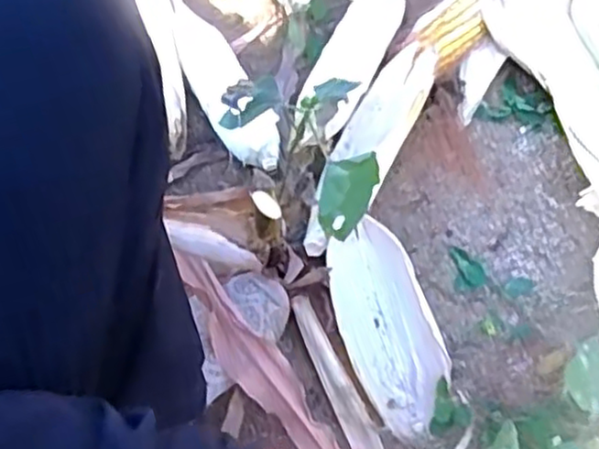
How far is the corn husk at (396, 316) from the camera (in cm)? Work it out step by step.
Edge pixels: (345, 238), (426, 437)
True size ~ 19.6 cm
Size in pixels = sqrt((426 - 345)**2 + (437 - 238)**2) = 215 px
Focal length ~ 720 px
Distance from the camera = focal length * true size / size in pixels = 720 * 19.6 / 215 = 65.6 cm
